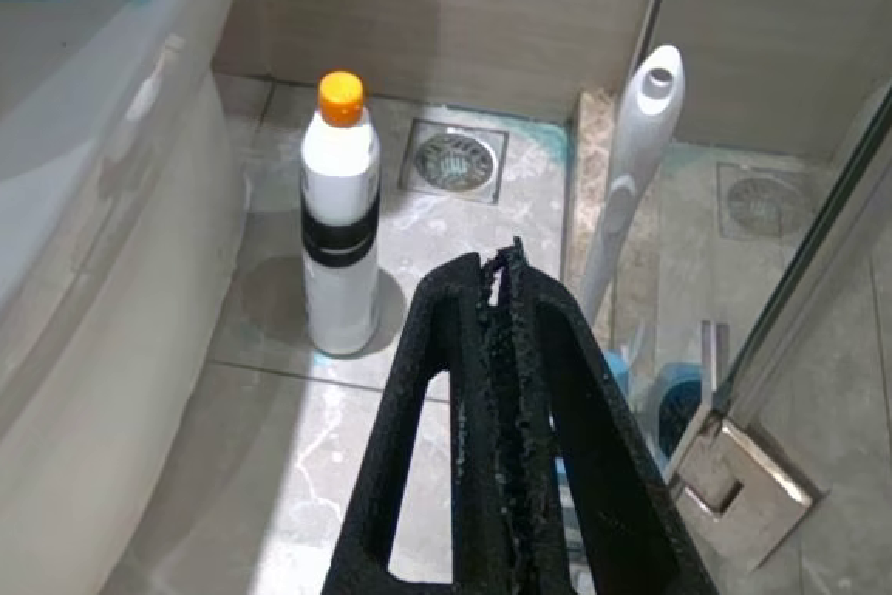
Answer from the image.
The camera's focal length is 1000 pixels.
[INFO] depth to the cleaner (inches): 29.2
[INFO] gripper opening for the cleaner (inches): 2.3
